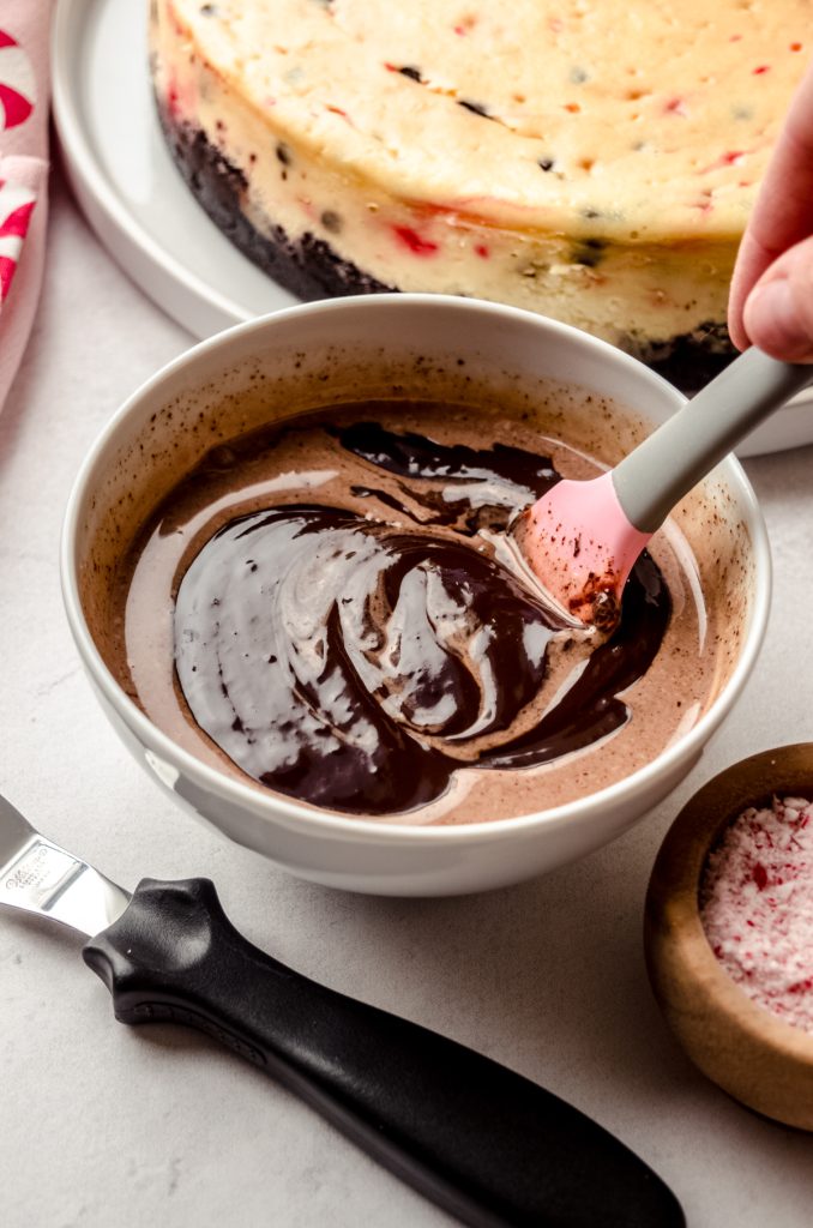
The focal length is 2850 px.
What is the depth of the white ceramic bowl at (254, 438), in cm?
60.2
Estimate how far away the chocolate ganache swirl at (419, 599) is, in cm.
59.6
